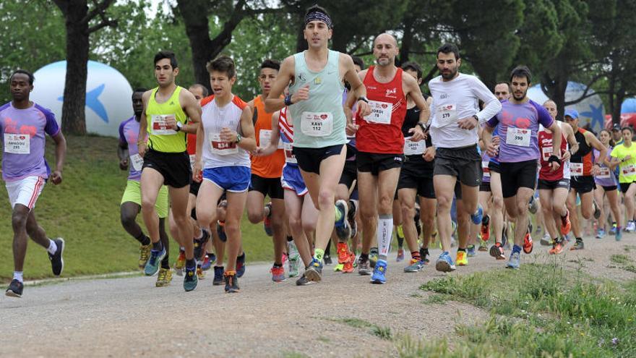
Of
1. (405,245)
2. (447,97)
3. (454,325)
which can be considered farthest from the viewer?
(405,245)

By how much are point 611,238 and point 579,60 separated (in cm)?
1986

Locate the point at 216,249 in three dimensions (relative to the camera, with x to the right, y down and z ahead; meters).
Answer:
(-1.06, 0.74, 10.87)

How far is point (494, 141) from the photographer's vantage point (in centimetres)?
1173

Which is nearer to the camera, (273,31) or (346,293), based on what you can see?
(346,293)

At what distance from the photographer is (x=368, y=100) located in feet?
32.7

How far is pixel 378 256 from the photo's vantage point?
32.0 feet

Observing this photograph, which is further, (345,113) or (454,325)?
(345,113)

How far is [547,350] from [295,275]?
4997 millimetres

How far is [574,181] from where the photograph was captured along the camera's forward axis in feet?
63.1

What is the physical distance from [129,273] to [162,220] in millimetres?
3066

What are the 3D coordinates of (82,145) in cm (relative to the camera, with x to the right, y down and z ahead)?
(-577, -83, 2556)

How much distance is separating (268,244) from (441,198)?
1066cm

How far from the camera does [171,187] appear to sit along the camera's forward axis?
1034 centimetres

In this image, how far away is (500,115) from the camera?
39.5 feet

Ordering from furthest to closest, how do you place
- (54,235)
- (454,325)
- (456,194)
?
(54,235) > (456,194) > (454,325)

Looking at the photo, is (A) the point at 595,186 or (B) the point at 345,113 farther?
(A) the point at 595,186

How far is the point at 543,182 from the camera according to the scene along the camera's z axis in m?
15.3

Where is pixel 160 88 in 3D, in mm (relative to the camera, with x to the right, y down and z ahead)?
(-1569, -897, 10375)

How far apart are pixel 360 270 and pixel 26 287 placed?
4.80 m

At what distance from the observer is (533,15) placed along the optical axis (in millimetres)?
32281

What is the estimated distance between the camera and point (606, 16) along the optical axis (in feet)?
131

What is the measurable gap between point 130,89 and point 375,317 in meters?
25.3
